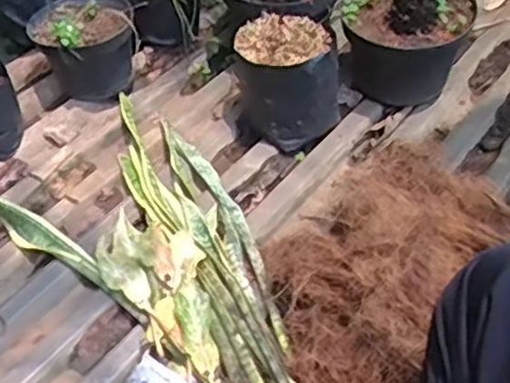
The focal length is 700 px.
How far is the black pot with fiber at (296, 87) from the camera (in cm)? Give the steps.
Opposite edges: (286, 14), (286, 153)
True size ≈ 21.9 cm
Apparent size = 153 - 14 = 139 px
Distance = focal length * true size / apparent size = 700 * 21.9 / 139 = 110.3 cm
